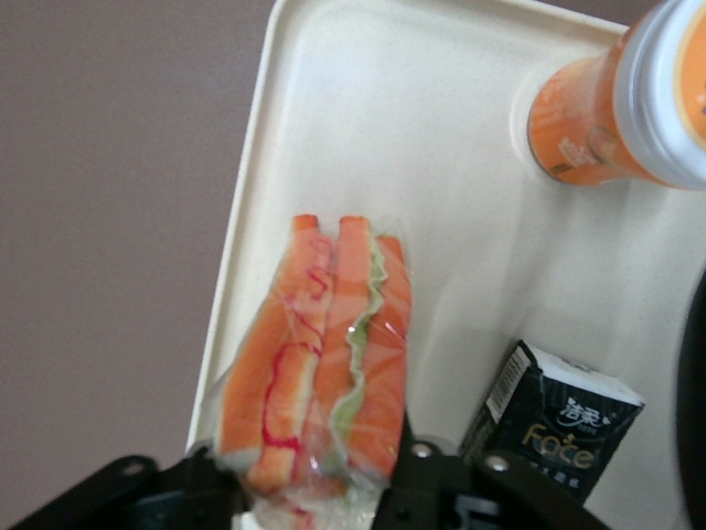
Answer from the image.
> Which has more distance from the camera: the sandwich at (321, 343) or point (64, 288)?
point (64, 288)
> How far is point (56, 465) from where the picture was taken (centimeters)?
21.4 centimeters
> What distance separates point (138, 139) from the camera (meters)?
0.185 meters
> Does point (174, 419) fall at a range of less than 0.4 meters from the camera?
yes
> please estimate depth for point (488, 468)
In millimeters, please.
103 millimeters
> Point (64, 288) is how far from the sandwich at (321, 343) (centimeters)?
15.1 centimeters
